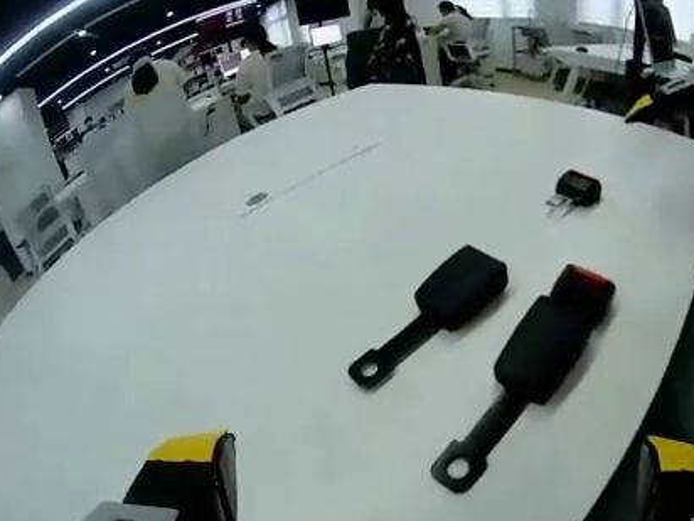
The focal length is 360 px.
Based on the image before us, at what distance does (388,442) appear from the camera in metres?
0.223

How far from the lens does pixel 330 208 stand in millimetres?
500

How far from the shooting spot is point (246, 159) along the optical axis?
81.1cm

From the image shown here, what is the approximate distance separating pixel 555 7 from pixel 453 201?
14.874 feet

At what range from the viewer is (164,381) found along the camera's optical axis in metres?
0.329

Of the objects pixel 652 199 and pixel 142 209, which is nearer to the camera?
pixel 652 199

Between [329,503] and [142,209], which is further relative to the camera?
[142,209]

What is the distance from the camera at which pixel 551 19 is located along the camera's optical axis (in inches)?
121.33

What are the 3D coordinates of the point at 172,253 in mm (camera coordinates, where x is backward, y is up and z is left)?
(-546, 12, 294)

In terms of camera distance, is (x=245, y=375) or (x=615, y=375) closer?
(x=615, y=375)

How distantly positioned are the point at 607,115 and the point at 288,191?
0.678 metres

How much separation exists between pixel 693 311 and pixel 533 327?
0.652ft

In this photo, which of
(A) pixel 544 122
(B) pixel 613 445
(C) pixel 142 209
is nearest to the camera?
(B) pixel 613 445

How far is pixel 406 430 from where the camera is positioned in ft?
0.740

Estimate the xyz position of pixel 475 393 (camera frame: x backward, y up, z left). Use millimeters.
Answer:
(-230, -96, -89)

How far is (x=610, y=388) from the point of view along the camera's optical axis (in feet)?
0.626

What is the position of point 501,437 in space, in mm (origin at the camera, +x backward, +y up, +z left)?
(-197, -118, -96)

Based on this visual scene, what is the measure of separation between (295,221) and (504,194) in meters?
0.284

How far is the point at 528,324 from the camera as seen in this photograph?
22.6cm

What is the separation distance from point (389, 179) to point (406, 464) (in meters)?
0.406

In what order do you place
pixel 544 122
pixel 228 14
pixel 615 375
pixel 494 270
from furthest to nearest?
1. pixel 228 14
2. pixel 544 122
3. pixel 494 270
4. pixel 615 375

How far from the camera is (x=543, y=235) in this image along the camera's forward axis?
1.108 feet

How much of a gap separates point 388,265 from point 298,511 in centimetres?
24.9
